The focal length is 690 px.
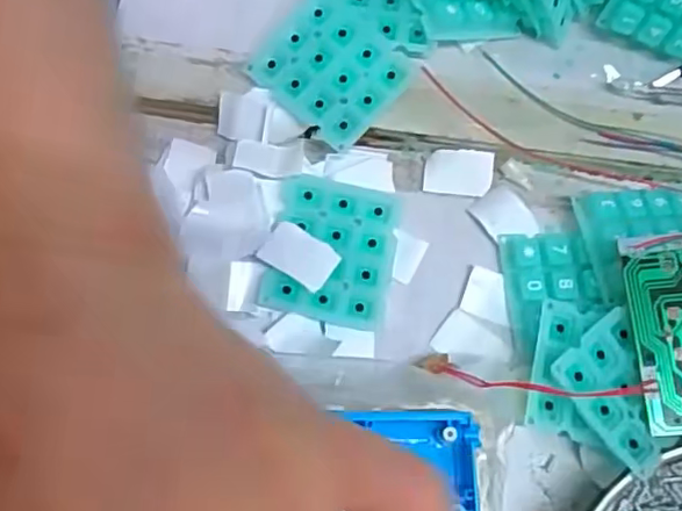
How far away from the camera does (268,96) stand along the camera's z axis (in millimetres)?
297

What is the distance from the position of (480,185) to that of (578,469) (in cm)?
12.4

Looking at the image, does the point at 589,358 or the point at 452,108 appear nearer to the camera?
the point at 589,358

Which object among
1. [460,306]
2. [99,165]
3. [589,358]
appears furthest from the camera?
[460,306]

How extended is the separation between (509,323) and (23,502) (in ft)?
0.678

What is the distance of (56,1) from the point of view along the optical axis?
250mm

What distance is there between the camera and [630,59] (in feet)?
1.043

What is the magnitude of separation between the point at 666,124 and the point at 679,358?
113mm

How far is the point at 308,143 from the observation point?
0.998ft

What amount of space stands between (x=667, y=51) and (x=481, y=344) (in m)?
0.157

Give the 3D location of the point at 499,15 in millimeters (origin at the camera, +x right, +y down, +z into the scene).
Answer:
(70, -107, 307)

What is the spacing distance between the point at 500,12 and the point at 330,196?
0.113 metres

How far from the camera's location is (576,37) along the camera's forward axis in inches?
12.63

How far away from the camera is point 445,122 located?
0.302 metres

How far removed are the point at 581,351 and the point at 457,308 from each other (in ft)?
0.176

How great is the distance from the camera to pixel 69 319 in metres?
0.146

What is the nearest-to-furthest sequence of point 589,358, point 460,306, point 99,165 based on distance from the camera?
point 99,165, point 589,358, point 460,306

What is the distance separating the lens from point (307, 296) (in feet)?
0.901

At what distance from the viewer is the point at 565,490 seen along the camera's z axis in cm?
27.0

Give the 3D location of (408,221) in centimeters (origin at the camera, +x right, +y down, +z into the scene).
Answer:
(2.9, -1.5, 29.5)

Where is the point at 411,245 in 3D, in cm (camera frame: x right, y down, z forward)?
(3.0, -0.4, 29.1)

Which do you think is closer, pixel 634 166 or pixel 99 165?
pixel 99 165

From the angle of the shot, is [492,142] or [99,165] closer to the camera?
[99,165]
